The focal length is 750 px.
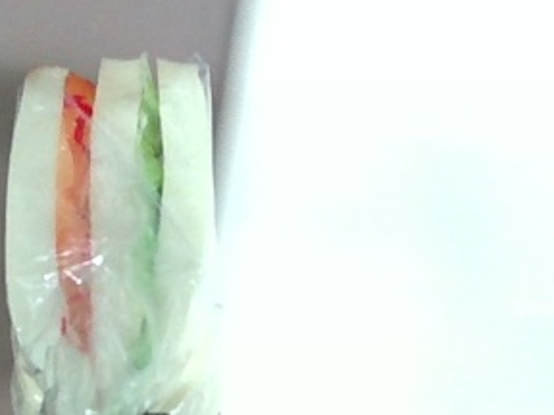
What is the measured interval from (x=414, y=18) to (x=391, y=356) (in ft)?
0.53

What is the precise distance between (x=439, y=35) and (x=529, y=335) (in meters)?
0.15

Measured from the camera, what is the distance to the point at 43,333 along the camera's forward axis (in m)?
0.14

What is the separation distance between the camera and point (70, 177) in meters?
0.15

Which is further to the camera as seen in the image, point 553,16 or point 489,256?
point 489,256

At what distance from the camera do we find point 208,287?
14.7 cm

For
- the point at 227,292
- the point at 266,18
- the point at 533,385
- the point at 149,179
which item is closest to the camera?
the point at 149,179

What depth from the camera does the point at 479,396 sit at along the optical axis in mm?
386

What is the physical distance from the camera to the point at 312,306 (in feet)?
1.21

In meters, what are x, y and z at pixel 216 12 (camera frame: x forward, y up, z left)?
(0.333, 0.087, 0.028)

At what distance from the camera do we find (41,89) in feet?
0.53

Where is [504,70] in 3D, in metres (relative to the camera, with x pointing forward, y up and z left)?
(0.350, 0.061, -0.100)

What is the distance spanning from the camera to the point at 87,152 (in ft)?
0.51

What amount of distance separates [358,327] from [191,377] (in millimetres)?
236

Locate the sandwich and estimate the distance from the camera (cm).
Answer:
(114, 271), 14.2 cm

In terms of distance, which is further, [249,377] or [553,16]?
[249,377]

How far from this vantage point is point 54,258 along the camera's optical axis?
14.2 cm

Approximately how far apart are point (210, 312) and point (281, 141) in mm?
208

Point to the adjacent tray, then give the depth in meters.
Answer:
[510,223], 0.367 meters
